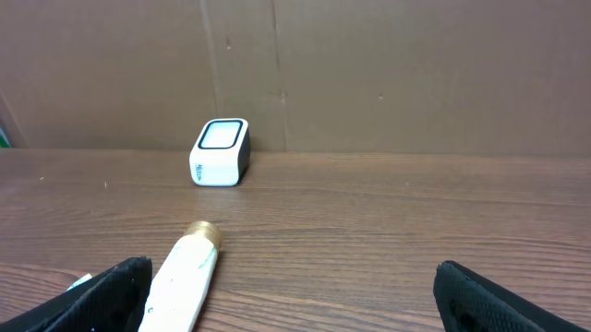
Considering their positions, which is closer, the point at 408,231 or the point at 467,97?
the point at 408,231

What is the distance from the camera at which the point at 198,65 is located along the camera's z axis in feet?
2.07

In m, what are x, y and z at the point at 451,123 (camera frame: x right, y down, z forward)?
(0.303, -0.079, 0.570)

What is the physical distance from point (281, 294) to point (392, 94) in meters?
0.42

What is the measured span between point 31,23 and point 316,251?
0.82 m

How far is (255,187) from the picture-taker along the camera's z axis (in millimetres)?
529

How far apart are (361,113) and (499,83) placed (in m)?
0.24

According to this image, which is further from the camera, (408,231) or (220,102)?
(220,102)

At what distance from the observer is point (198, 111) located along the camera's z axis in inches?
26.73

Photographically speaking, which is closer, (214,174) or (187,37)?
(214,174)

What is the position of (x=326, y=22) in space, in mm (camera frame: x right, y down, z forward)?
(61, -258, 541)

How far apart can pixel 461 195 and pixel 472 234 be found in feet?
0.33

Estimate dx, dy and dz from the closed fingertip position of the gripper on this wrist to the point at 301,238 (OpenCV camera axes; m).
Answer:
(0.012, 0.063, 0.301)

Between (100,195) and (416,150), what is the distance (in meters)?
0.61

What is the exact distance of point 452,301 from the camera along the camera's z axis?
84mm

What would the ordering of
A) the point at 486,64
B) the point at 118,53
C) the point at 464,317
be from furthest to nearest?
1. the point at 118,53
2. the point at 486,64
3. the point at 464,317

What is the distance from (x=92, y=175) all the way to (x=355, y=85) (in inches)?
22.49

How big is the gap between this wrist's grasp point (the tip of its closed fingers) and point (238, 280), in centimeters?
26.7

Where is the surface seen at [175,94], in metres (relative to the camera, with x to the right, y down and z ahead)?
(-0.264, -0.158, 0.674)

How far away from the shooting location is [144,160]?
26.89 inches

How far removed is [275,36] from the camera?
0.57 m

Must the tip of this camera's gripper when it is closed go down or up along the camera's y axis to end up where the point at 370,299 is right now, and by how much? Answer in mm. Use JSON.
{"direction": "down", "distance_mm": 102}

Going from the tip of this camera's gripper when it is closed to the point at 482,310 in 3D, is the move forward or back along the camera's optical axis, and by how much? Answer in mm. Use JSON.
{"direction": "back", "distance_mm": 24}

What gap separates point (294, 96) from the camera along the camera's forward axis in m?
0.61

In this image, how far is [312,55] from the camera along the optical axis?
0.57 metres

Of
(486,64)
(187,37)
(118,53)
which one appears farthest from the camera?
(118,53)

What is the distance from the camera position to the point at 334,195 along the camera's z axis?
1.600 feet
